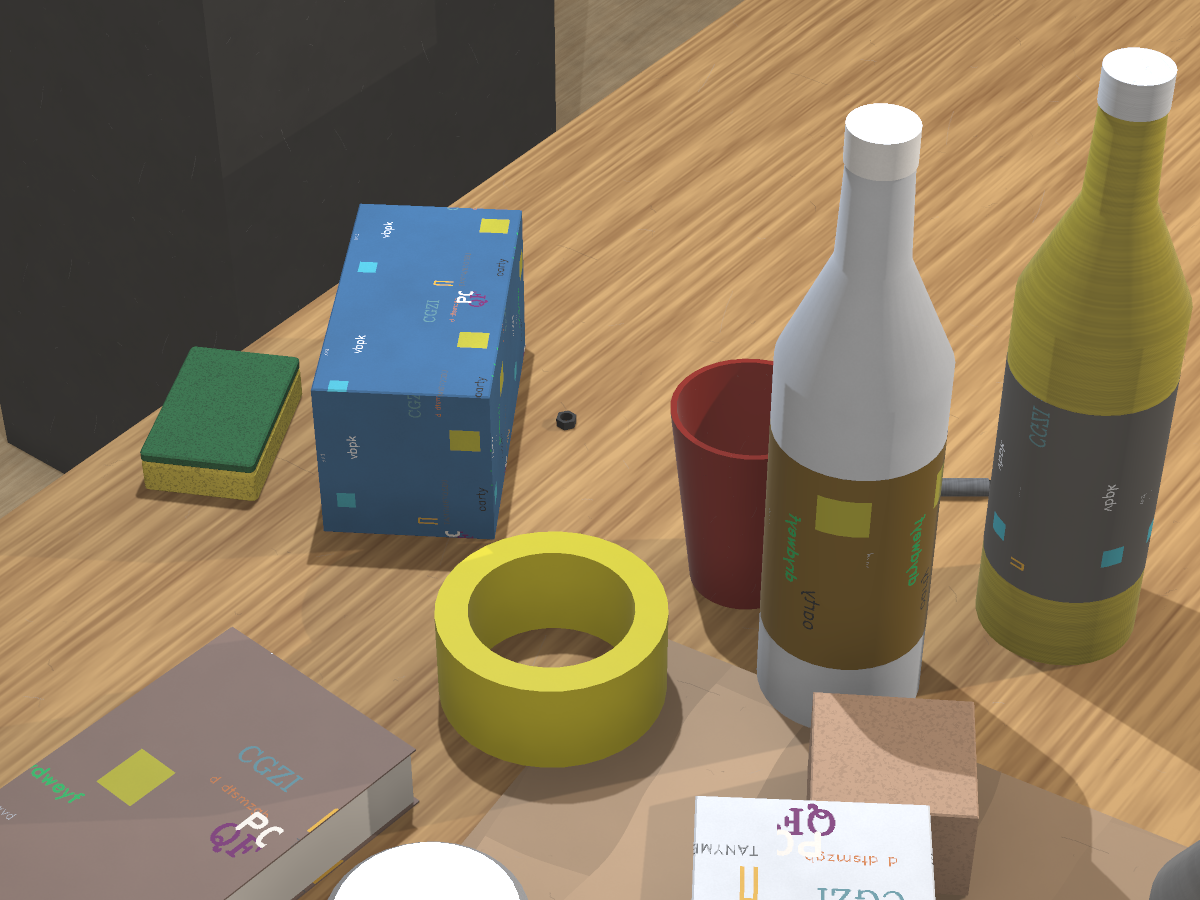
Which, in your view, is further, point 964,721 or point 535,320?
point 535,320

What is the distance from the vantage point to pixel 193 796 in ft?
3.526

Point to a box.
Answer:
[902,767]

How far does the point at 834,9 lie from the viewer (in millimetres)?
1659

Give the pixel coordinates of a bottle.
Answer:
(1089, 392)

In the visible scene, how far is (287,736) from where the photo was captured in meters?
1.102

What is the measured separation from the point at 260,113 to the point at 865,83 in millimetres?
746

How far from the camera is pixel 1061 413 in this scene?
43.06 inches

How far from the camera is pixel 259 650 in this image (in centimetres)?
114.4

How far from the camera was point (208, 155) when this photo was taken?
2160 mm

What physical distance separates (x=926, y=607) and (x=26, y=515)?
45.7 centimetres

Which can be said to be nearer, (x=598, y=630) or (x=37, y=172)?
(x=598, y=630)

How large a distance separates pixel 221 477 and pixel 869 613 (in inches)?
13.91

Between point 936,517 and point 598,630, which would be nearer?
point 936,517

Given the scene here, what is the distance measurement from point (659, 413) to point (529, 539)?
0.575 feet

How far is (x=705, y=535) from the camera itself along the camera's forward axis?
1.187m

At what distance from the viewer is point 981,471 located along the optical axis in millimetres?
1293

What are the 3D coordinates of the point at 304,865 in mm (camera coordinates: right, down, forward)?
(-125, 176, 1070)

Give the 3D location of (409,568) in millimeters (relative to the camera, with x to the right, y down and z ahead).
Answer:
(-93, 58, 1236)
